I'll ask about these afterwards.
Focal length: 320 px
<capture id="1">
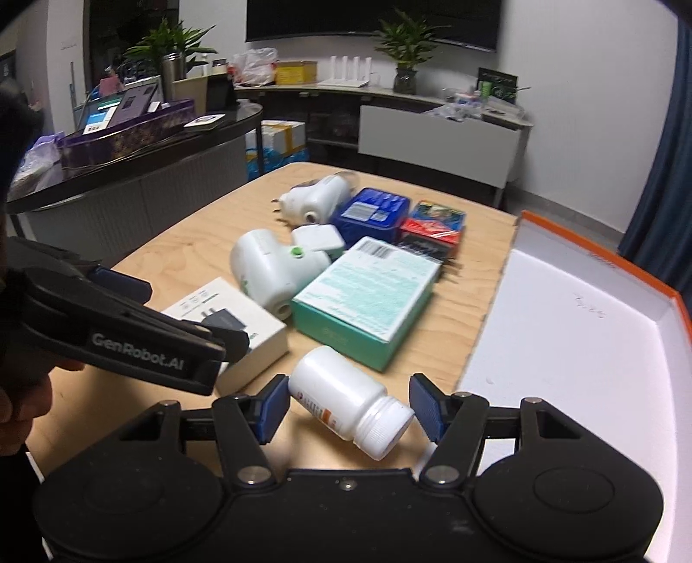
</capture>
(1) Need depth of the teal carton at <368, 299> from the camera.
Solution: 20.7 cm.
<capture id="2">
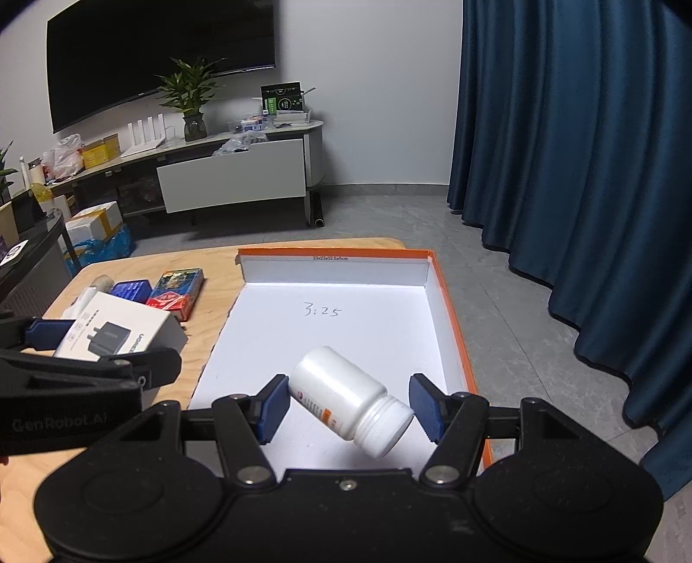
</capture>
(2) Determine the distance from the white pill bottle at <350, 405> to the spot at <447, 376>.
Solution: 16.2 cm.
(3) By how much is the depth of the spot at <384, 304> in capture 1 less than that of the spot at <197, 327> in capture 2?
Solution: 11.5 cm.
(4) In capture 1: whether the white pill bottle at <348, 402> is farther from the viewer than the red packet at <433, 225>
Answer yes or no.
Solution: No.
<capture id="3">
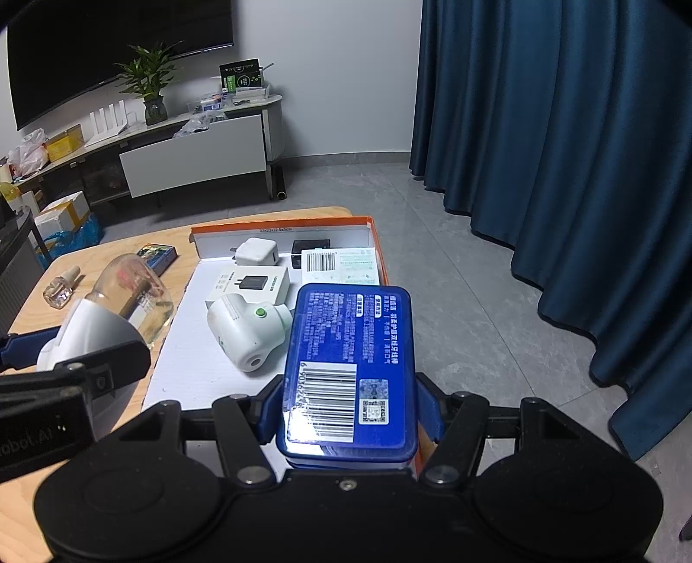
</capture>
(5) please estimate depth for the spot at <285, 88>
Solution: 126.6 cm.
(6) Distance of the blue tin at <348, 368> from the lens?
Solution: 12.3 cm.
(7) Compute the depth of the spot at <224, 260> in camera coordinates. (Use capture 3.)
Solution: 38.1 cm.
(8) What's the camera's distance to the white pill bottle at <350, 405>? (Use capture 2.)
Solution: 12.0 cm.
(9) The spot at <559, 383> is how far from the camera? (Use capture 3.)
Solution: 67.4 cm.
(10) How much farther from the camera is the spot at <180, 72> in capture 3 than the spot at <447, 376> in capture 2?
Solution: 80.9 cm.
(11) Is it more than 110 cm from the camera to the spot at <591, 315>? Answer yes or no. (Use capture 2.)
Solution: No.
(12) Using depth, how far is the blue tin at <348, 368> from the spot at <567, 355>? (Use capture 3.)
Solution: 86.0 cm.
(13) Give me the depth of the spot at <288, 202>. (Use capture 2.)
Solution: 156.6 cm.
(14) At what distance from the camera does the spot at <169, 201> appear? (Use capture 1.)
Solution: 53.8 cm.
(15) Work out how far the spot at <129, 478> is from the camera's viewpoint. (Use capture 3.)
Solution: 4.6 cm.
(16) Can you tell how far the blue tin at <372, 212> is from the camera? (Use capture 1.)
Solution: 29.7 cm.
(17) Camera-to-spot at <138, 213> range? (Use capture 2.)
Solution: 120.1 cm.
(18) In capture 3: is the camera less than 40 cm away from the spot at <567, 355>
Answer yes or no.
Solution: No.
